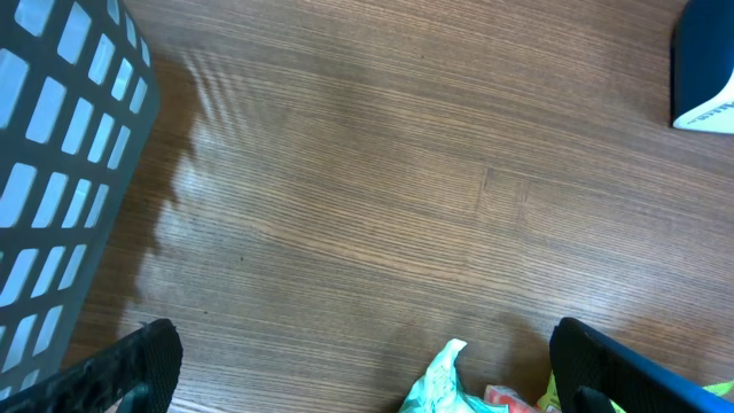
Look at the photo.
What distance separates the surface at (410, 279) from the camera?
28.4 cm
Distance of the surface at (240, 84) from the lens?
28.3 cm
Q: distance between the surface at (475, 59) and the surface at (240, 84)?
19.0 cm
What's the distance to the surface at (271, 302) from the camera position?
27.0 cm
